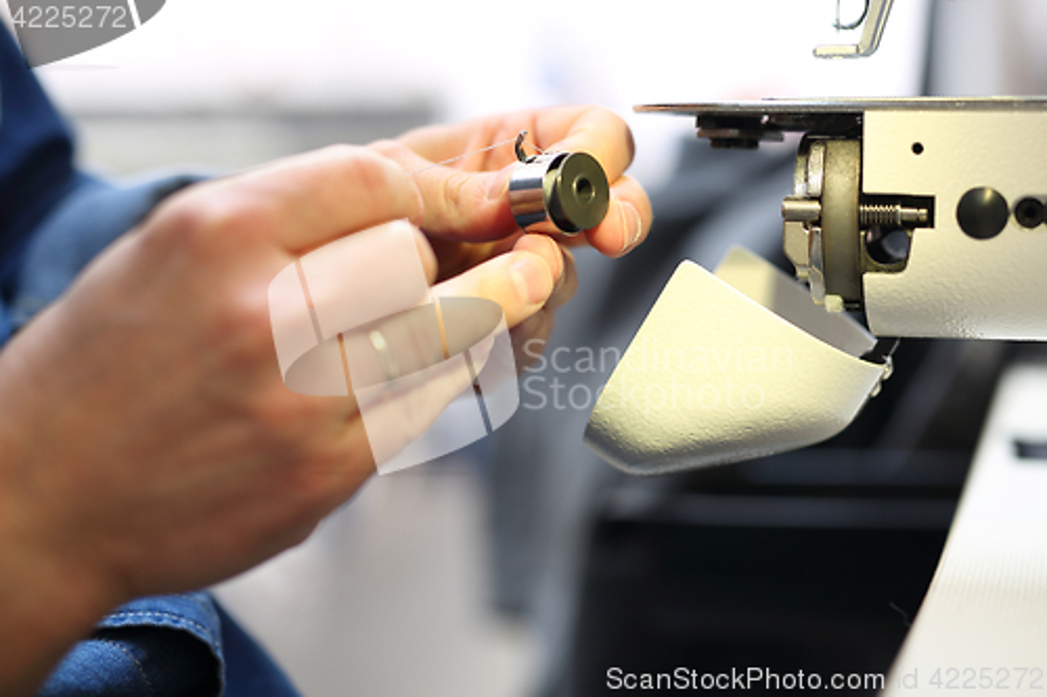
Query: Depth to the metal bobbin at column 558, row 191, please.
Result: It's 20.4 cm away.
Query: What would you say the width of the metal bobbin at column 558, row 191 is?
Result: Just about 2.4 cm.
